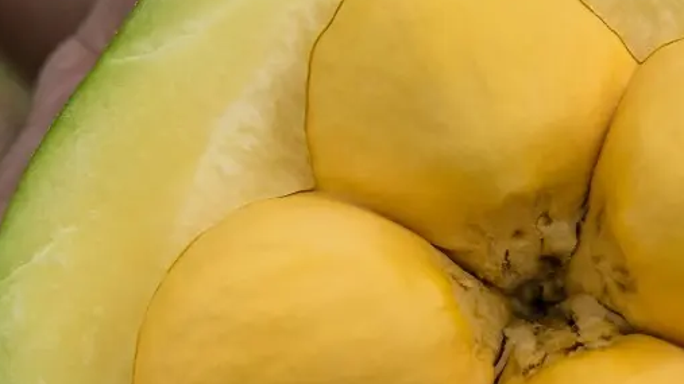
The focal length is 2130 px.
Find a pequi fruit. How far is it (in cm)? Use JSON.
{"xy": [544, 293], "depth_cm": 30.1}
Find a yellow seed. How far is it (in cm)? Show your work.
Position in the image: (315, 372)
Endpoints: (136, 365), (493, 377)
Apparent size = √((493 − 136)² + (377 − 365)²) = 357 px
Actual size ≈ 4.7 cm
Depth = focal length × actual size / apparent size = 2130 × 4.7 / 357 = 28.0 cm
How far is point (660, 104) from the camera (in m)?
0.281
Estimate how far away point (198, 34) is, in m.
0.303
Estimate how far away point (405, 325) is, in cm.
27.9
